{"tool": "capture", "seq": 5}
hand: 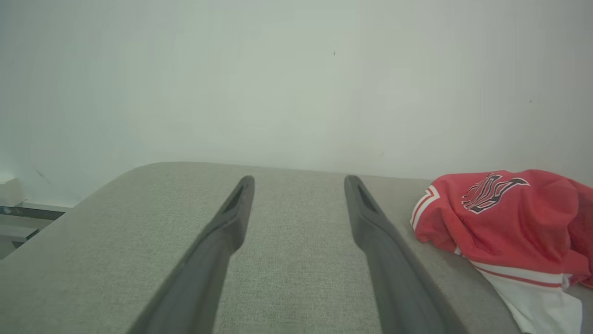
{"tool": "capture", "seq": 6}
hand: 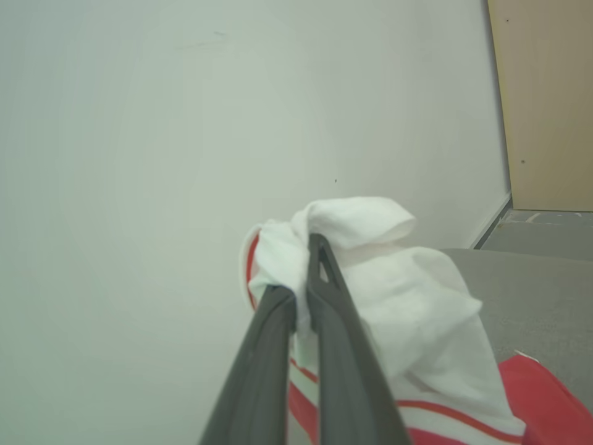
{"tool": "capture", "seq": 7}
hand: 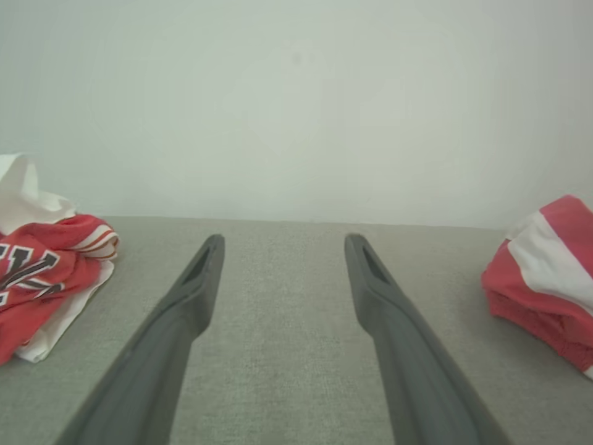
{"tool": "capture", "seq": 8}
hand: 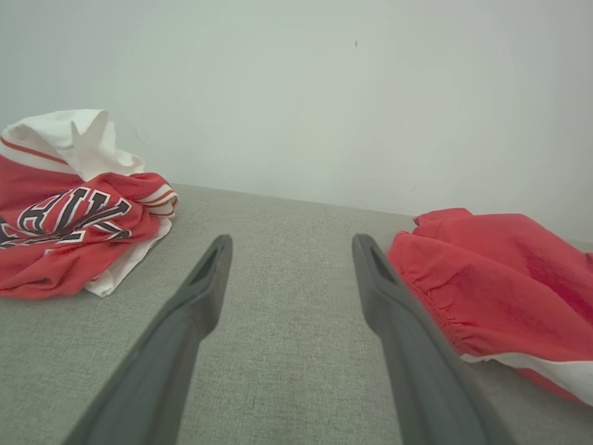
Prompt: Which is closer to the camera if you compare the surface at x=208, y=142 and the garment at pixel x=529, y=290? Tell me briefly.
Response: The garment at pixel x=529, y=290 is nearer.

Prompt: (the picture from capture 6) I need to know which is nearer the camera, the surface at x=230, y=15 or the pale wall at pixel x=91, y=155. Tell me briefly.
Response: The closer one is the pale wall at pixel x=91, y=155.

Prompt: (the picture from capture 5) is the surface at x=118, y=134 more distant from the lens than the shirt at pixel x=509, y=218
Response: yes

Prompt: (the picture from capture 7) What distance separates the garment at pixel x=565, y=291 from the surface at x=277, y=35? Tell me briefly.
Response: About 53.7 cm.

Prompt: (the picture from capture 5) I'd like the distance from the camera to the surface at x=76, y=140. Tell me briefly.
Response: Close to 63.1 cm.

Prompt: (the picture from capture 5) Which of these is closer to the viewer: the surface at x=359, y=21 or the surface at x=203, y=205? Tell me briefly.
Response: The surface at x=203, y=205 is nearer the lens.

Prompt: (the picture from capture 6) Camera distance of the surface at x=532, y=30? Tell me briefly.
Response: 91.6 cm, roughly.

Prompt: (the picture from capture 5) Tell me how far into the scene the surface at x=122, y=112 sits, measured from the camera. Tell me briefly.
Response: The camera is 60.1 cm from the surface at x=122, y=112.

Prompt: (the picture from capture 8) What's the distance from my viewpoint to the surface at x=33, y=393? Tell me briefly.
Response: About 17.6 cm from the camera.

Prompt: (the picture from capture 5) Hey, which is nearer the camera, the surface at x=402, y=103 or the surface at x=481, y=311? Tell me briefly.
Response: Looks like the surface at x=481, y=311.

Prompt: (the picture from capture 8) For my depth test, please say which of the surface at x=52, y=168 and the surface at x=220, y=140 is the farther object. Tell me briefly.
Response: The surface at x=220, y=140 is further.

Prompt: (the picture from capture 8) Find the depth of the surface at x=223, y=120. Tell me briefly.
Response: About 60.6 cm.

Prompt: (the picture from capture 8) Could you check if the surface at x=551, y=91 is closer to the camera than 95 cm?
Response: yes

